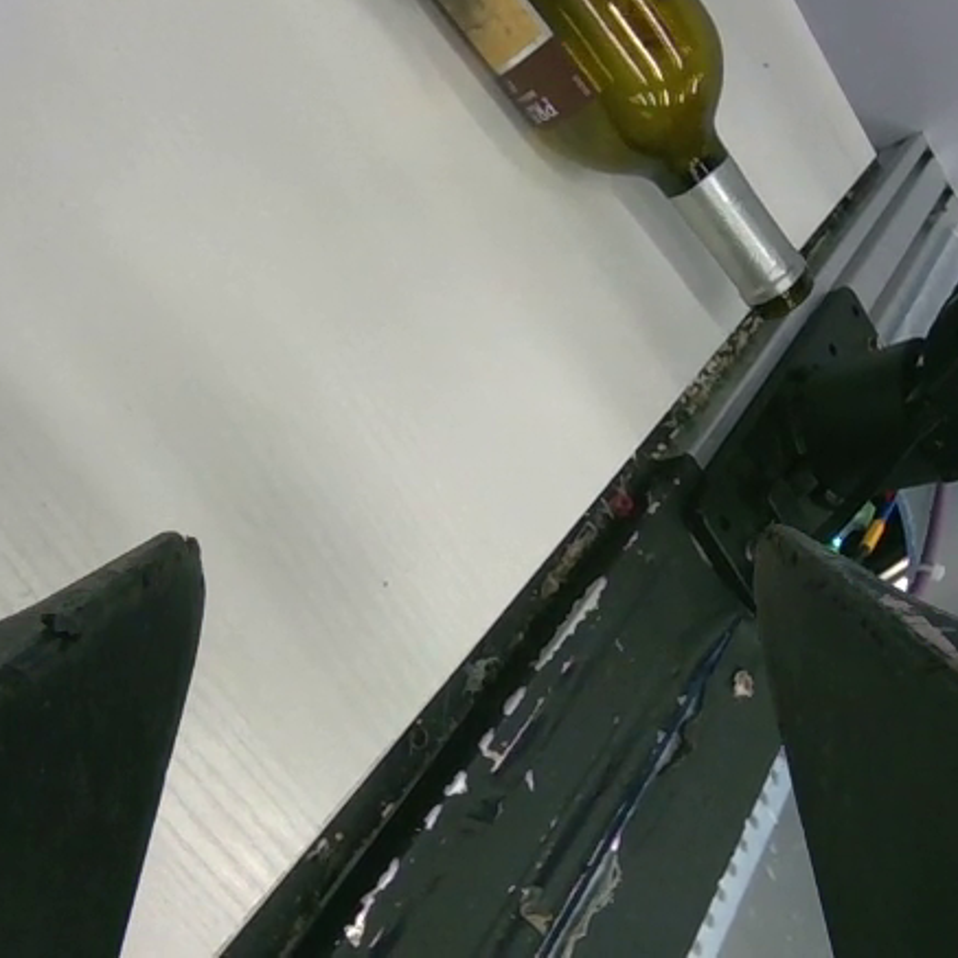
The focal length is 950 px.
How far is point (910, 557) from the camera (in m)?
0.483
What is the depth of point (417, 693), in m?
0.285
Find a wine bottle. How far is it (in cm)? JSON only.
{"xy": [592, 42], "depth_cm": 33.5}
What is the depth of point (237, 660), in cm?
25.2
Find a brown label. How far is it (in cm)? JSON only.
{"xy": [489, 9], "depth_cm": 33.6}
